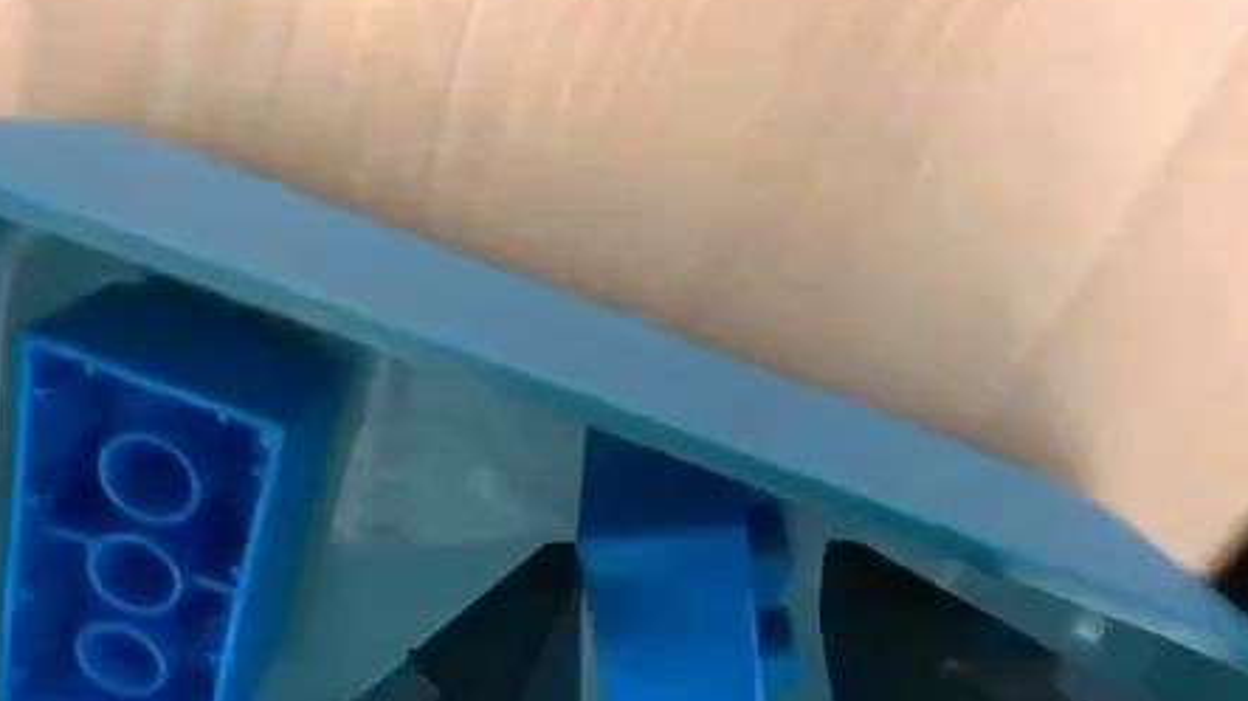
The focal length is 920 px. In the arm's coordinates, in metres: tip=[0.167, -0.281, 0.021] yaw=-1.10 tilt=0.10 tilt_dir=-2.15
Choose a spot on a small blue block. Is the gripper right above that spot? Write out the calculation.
Small blue block: at (666, 603)
Spot straight below the gripper: (689, 586)
Offset right in the image ≈ -0.003 m
Offset up in the image ≈ 0.005 m
Image right, in the arm's axes = (cos(yaw), sin(yaw)) = (cos(-1.10), sin(-1.10)) = (0.454, -0.891)
Image up, in the arm's axes = (-sin(yaw), cos(yaw)) = (0.891, 0.454)
Move = offset right × image right + offset up × image up = -0.003 × (0.454, -0.891) + 0.005 × (0.891, 0.454) = (0.003, 0.005) m
Target = tip + move = (0.167, -0.281) + (0.003, 0.005) = (0.170, -0.276) m
Length of the move = √(0.003² + 0.005²) = 0.006 m
Lined up (within 0.02 m)? 0.006 < 0.02, so yes
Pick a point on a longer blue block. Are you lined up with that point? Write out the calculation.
Longer blue block: at (133, 547)
Spot straight below the gripper: (689, 586)
Offset right in the image ≈ -0.071 m
Offset up in the image ≈ -0.001 m
Image right, in the arm's axes = (cos(yaw), sin(yaw)) = (cos(-1.10), sin(-1.10)) = (0.454, -0.891)
Image up, in the arm's axes = (-sin(yaw), cos(yaw)) = (0.891, 0.454)
Move = offset right × image right + offset up × image up = -0.071 × (0.454, -0.891) + (-0.001) × (0.891, 0.454) = (-0.033, 0.063) m
Target = tip + move = (0.167, -0.281) + (-0.033, 0.063) = (0.134, -0.218) m
Length of the move = √((-0.033)² + 0.063²) = 0.071 m
Lined up (within 0.02 m)? 0.071 ≥ 0.02, so no
